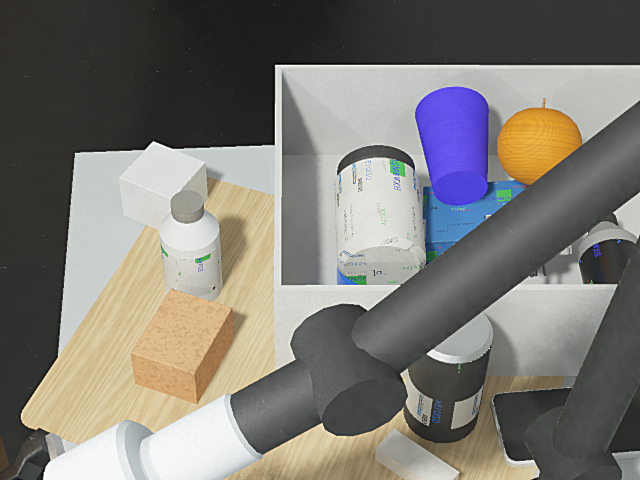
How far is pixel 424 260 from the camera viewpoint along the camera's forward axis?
1.132 metres

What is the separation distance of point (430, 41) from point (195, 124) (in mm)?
540

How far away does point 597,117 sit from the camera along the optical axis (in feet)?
4.271

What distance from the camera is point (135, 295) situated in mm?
1196

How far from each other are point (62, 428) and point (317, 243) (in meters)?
0.315

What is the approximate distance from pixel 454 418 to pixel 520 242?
15.28 inches

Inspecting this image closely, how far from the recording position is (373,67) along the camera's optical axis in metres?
1.250

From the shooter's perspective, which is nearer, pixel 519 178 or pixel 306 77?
pixel 519 178

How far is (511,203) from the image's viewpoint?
2.323ft

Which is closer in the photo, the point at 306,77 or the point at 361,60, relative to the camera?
the point at 306,77

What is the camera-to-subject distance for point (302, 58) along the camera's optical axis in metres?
2.540

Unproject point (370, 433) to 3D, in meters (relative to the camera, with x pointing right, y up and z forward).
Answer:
(0.044, -0.169, 1.091)

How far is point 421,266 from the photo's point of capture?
3.726 feet

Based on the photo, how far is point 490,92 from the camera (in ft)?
4.180

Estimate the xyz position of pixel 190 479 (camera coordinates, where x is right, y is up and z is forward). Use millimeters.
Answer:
(-77, -142, 741)

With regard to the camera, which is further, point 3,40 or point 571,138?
point 3,40

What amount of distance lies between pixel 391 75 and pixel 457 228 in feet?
0.598

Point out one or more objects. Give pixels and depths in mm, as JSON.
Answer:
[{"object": "jar", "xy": [378, 216], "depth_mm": 1115}, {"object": "can", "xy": [449, 384], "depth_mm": 1018}]
